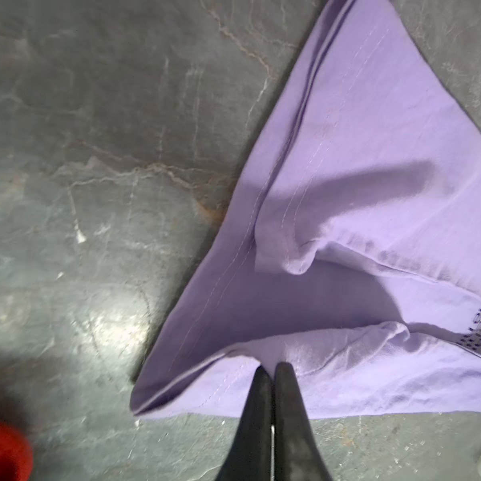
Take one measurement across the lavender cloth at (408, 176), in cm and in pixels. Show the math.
True size ≈ 27.4 cm
Endpoints: (395, 412), (416, 49)
Apparent size = √((416 - 395)² + (412 - 49)²) = 364 px
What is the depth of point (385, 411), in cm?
24.9
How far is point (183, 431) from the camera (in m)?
0.161
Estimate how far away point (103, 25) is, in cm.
8.8
